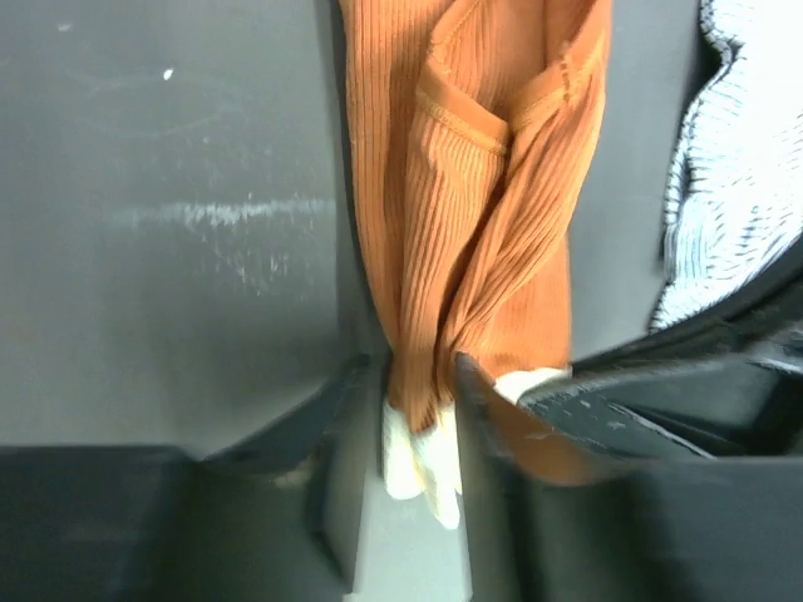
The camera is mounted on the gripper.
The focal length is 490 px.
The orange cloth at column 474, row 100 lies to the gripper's right.
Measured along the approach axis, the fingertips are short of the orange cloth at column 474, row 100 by 2 inches.
